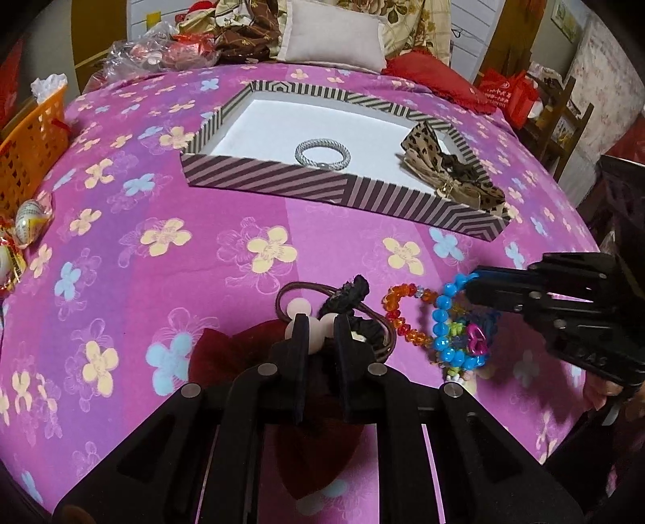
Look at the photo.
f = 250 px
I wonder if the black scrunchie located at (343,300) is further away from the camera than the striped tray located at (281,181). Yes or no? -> No
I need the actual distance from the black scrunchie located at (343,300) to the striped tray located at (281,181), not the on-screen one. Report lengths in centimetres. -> I'd say 11.0 cm.
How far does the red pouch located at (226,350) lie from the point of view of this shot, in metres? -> 0.131 m.
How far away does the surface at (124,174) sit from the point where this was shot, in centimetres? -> Close to 20.3 cm.
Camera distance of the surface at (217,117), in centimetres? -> The camera is 22.2 cm from the surface at (217,117).
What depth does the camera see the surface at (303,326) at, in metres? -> The surface at (303,326) sits about 0.109 m away.
